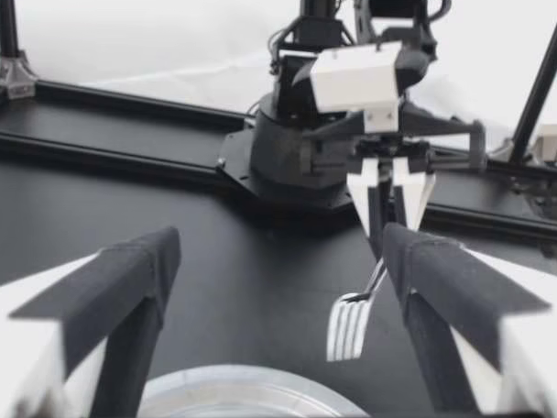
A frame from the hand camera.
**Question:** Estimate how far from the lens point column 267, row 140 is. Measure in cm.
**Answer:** 66.2 centimetres.

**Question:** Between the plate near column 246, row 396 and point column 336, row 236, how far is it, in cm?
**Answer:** 25.2 centimetres.

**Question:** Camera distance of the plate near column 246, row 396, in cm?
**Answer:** 44.0 centimetres.

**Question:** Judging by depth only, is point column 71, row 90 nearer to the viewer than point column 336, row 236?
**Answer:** No.

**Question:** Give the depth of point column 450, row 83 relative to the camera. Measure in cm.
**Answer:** 94.2 centimetres.

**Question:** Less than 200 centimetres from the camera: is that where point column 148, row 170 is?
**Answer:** Yes.

